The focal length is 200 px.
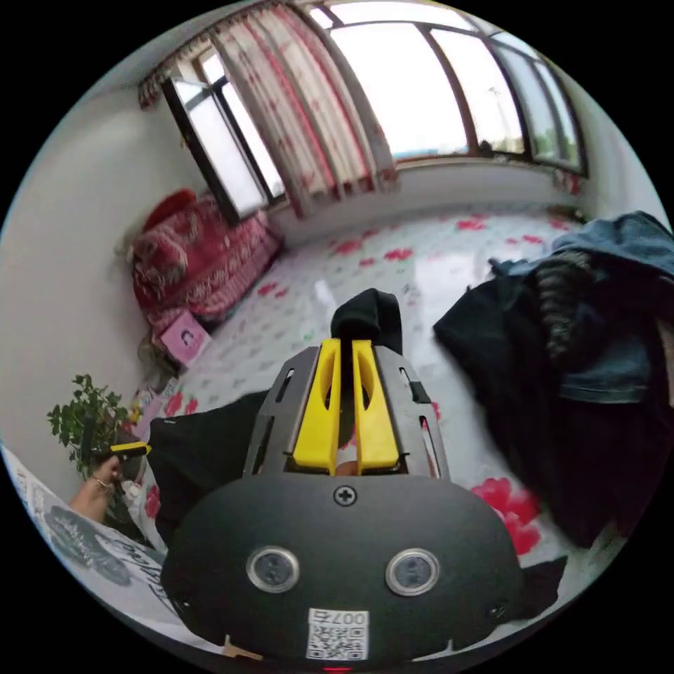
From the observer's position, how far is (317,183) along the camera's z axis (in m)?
1.387

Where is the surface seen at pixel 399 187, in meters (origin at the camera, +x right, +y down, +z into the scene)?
(0.514, -1.335, 1.307)

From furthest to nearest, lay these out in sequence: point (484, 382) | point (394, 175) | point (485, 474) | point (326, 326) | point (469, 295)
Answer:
point (394, 175), point (326, 326), point (469, 295), point (484, 382), point (485, 474)

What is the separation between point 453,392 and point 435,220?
1.426m

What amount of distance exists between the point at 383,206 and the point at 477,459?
188.6cm

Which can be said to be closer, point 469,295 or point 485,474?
point 485,474

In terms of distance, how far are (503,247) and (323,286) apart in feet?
3.331

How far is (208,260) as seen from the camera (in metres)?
1.094

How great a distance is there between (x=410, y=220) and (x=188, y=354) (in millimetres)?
1904

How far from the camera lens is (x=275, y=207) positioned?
5.436ft

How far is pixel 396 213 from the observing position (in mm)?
1504

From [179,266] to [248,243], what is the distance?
68.5 centimetres

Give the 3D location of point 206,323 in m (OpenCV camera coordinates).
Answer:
(-0.862, -0.139, 1.106)

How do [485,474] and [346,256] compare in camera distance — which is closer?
[485,474]

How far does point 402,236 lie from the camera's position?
1.183 metres

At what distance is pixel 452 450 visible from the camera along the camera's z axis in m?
0.339

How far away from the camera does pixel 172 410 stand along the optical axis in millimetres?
765

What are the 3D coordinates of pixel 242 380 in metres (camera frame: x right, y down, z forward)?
(-0.393, 0.144, 0.736)

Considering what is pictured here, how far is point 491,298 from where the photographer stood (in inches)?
21.14

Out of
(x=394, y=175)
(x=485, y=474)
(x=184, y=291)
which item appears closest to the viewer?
(x=485, y=474)

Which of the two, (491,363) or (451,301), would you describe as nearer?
(491,363)

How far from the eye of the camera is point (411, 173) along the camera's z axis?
1.192 metres

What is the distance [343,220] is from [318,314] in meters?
1.306
